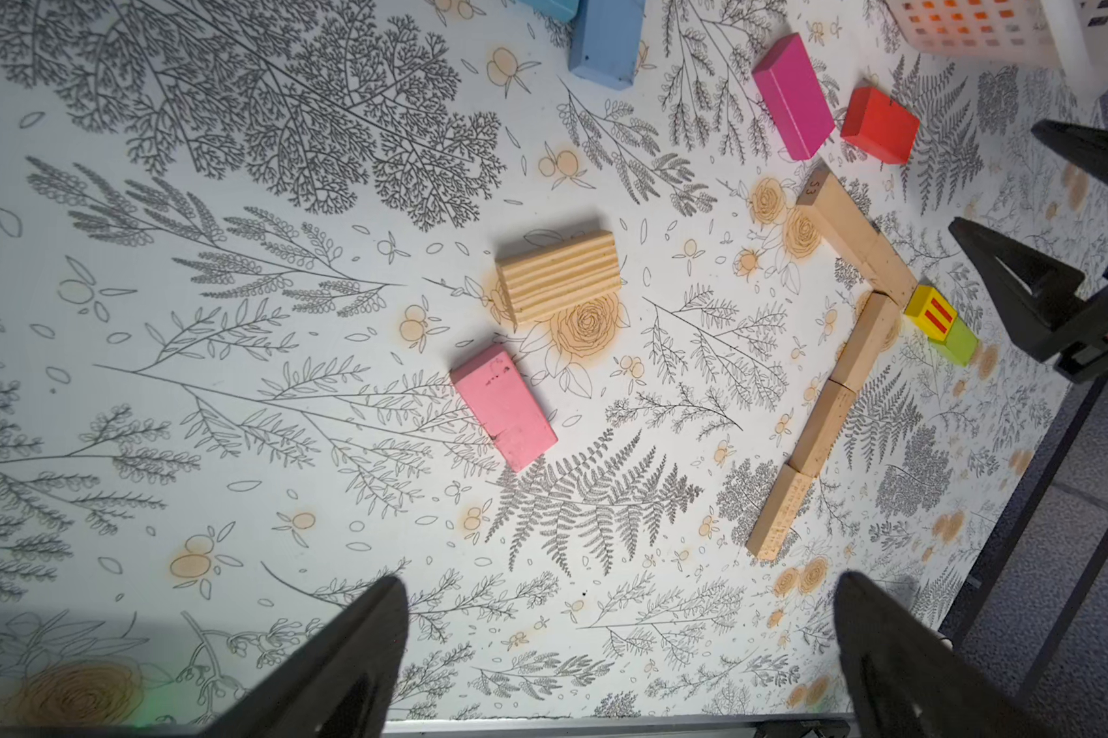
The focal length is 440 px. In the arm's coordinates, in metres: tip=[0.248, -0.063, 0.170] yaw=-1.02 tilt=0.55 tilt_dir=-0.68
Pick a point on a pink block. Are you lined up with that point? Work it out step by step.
Pink block: at (488, 383)
Where the gripper would land: (469, 379)
Offset right in the picture: about 0.009 m
Offset up in the picture: about -0.003 m
Picture right, in the arm's axes = (cos(yaw), sin(yaw)) = (cos(-1.02), sin(-1.02)) = (0.523, -0.852)
Picture up, in the arm's axes = (-sin(yaw), cos(yaw)) = (0.852, 0.523)
Move = offset right * picture right + offset up * picture up = 0.009 * (0.523, -0.852) + (-0.003) * (0.852, 0.523) = (0.002, -0.009) m
Target = tip + move = (0.248, -0.063) + (0.002, -0.009) = (0.250, -0.072) m
Length of the move = sqrt(0.002^2 + (-0.009)^2) = 0.009 m
Lined up (within 0.02 m)? 0.009 < 0.02, so yes
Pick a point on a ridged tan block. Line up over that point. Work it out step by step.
Ridged tan block: at (554, 277)
Where the gripper would land: (469, 379)
Offset right in the picture: about 0.044 m
Offset up in the picture: about 0.043 m
Picture right, in the arm's axes = (cos(yaw), sin(yaw)) = (cos(-1.02), sin(-1.02)) = (0.523, -0.852)
Picture up, in the arm's axes = (-sin(yaw), cos(yaw)) = (0.852, 0.523)
Move = offset right * picture right + offset up * picture up = 0.044 * (0.523, -0.852) + 0.043 * (0.852, 0.523) = (0.060, -0.015) m
Target = tip + move = (0.248, -0.063) + (0.060, -0.015) = (0.308, -0.078) m
Length of the move = sqrt(0.060^2 + (-0.015)^2) = 0.062 m
Already lined up (within 0.02 m)? 0.062 >= 0.02, so no
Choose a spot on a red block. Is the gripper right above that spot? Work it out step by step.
Red block: at (880, 125)
Where the gripper would land: (469, 379)
Offset right in the picture: about 0.275 m
Offset up in the picture: about 0.121 m
Picture right, in the arm's axes = (cos(yaw), sin(yaw)) = (cos(-1.02), sin(-1.02)) = (0.523, -0.852)
Picture up, in the arm's axes = (-sin(yaw), cos(yaw)) = (0.852, 0.523)
Move = offset right * picture right + offset up * picture up = 0.275 * (0.523, -0.852) + 0.121 * (0.852, 0.523) = (0.247, -0.171) m
Target = tip + move = (0.248, -0.063) + (0.247, -0.171) = (0.495, -0.234) m
Length of the move = sqrt(0.247^2 + (-0.171)^2) = 0.300 m
Lined up (within 0.02 m)? 0.300 >= 0.02, so no
